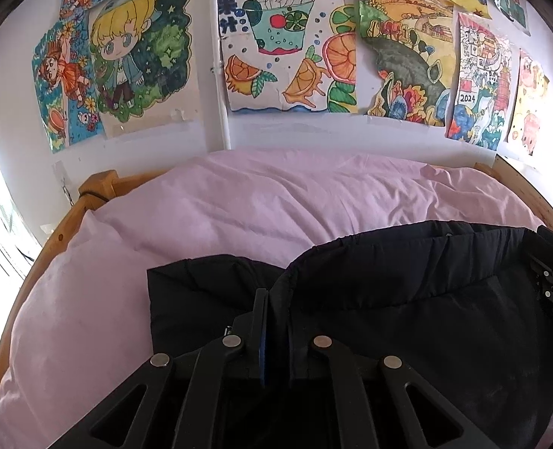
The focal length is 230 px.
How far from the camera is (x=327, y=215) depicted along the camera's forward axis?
0.31m

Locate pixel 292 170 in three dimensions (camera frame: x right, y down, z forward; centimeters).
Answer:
(2.5, -8.8, 36.6)

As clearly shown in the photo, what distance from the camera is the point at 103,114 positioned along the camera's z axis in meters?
0.38

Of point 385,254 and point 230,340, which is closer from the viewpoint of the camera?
point 230,340

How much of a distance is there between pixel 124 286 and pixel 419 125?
644 mm

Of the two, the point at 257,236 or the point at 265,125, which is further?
the point at 265,125

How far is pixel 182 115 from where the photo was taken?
1.368ft

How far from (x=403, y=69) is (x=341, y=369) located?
21.52 inches

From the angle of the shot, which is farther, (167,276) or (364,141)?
(364,141)

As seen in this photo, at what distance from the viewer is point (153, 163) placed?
478 millimetres

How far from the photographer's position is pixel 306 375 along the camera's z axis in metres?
0.06

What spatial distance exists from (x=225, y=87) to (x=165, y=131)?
16.6 centimetres

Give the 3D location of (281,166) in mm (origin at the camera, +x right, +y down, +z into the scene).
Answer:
(8, -96, 373)

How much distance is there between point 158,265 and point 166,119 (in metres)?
0.35

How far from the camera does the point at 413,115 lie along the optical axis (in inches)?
16.81

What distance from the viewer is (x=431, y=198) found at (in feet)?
1.20

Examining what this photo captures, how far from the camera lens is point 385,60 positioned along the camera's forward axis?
1.137 ft
